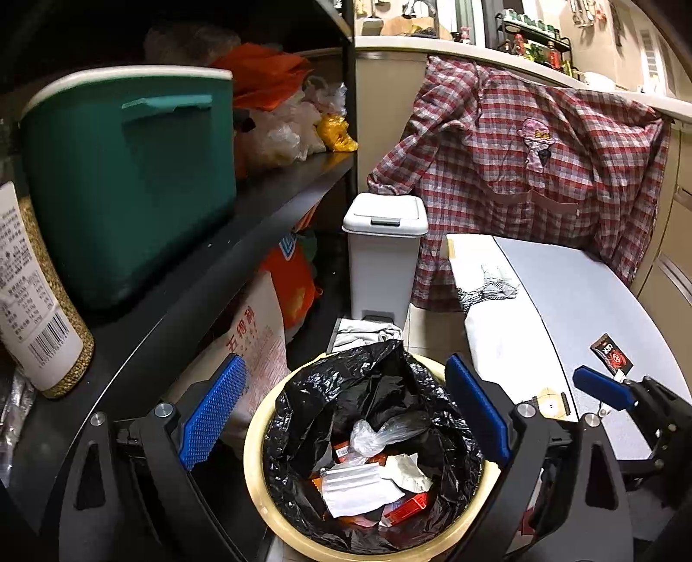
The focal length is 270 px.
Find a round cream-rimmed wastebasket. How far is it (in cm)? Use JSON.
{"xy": [260, 496], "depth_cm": 18.2}
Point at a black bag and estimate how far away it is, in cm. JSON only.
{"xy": [376, 383], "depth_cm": 33.2}
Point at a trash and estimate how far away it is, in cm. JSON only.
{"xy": [402, 469], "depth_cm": 33.9}
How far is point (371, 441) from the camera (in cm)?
35.7
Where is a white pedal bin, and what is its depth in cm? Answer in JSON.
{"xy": [385, 227], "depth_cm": 55.2}
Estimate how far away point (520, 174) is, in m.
0.597
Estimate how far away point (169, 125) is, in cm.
13.5
